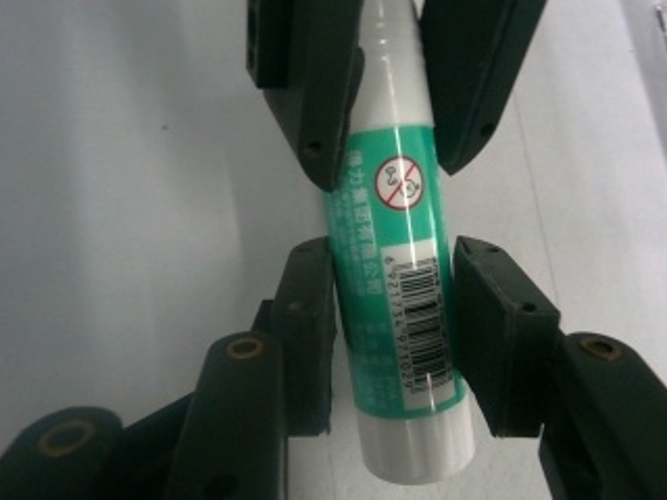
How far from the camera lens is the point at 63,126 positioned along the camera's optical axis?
115 millimetres

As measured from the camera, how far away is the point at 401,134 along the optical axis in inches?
2.95

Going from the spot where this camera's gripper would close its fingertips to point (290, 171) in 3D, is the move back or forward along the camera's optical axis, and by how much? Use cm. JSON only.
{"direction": "forward", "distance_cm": 2.2}

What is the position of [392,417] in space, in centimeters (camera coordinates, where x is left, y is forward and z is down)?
(-1.1, 8.0, 3.0)

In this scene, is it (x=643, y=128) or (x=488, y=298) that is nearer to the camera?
(x=488, y=298)

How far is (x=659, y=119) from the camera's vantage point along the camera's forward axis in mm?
204

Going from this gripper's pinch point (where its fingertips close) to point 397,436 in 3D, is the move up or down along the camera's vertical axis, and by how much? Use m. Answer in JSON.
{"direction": "down", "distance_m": 0.027}

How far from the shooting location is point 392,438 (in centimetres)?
8.0

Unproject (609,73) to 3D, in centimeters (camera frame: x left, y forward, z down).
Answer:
(-12.5, 19.7, -7.9)

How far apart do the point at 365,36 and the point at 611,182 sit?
156mm

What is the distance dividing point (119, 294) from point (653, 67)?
0.817 feet

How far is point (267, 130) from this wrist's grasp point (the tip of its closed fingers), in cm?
5.8

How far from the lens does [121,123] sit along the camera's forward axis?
120mm

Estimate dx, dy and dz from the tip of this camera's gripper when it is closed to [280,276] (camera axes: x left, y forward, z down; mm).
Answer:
(29, 15, 1)

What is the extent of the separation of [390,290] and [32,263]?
0.085 metres

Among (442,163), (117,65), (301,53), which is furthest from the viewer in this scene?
(117,65)

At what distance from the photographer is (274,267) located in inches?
4.99

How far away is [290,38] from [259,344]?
0.046 meters

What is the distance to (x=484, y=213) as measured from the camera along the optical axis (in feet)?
0.514

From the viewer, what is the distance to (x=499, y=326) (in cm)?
6.7

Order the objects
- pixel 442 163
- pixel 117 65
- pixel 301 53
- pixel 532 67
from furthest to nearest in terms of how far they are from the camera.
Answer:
pixel 532 67, pixel 117 65, pixel 442 163, pixel 301 53

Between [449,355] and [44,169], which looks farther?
[44,169]

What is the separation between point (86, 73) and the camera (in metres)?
0.120

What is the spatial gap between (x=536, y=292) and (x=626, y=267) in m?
0.138

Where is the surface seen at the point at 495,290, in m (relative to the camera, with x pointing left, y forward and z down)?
(-0.025, 0.070, 0.006)

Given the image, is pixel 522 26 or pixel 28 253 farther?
pixel 28 253

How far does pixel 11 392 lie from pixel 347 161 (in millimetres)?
89
